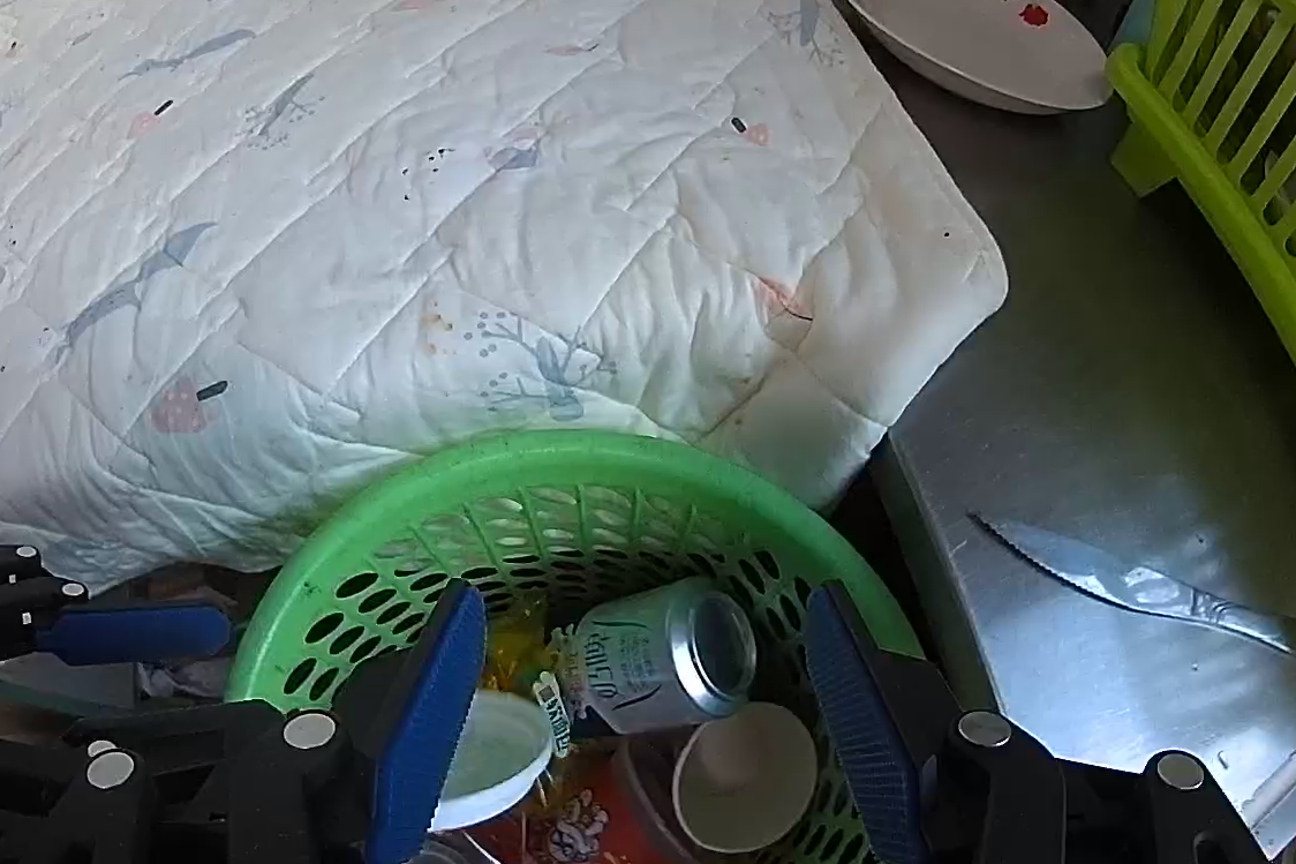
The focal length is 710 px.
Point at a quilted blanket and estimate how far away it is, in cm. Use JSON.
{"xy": [439, 96], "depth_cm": 31.1}
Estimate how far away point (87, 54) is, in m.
0.359
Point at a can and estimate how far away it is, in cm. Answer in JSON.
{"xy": [663, 659], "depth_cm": 27.8}
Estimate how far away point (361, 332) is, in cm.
25.0
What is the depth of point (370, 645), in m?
0.298
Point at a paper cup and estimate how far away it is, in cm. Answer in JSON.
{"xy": [746, 773], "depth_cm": 30.0}
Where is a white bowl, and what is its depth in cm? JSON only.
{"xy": [984, 34], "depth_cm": 37.1}
